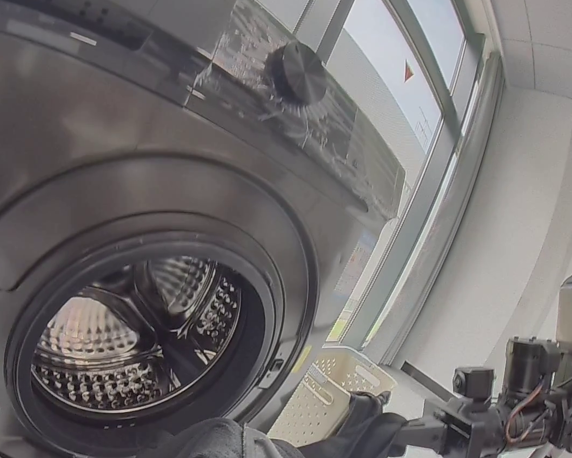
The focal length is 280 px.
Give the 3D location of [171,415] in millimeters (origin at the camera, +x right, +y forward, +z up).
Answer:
(-172, 348, -287)

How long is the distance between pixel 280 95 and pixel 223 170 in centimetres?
8.4

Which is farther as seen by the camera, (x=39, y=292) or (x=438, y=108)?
(x=438, y=108)

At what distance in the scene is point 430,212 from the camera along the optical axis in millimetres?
2130

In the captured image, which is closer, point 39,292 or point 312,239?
point 39,292

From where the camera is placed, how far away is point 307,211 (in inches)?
12.98

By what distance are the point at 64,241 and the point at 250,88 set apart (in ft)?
0.62

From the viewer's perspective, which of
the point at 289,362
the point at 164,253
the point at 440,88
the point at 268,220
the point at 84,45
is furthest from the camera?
the point at 440,88

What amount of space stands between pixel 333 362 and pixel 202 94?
41.49 inches

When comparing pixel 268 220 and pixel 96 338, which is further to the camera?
pixel 96 338

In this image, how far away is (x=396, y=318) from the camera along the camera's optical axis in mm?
2098

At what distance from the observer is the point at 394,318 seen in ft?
6.89

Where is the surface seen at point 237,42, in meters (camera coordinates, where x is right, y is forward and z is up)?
(-0.033, 0.207, 0.150)

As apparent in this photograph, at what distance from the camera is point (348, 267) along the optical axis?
0.44m

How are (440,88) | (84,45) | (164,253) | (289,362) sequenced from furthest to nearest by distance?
1. (440,88)
2. (289,362)
3. (164,253)
4. (84,45)

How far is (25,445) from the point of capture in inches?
6.19

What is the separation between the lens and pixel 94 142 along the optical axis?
16.4 centimetres

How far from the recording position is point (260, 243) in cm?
30.7

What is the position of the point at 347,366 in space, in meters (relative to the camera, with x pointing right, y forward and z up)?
(0.262, 1.039, -0.538)

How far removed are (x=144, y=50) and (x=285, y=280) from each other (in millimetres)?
286

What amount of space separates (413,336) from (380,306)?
0.55m

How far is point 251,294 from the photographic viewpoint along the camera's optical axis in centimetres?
34.2

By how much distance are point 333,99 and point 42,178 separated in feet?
0.94
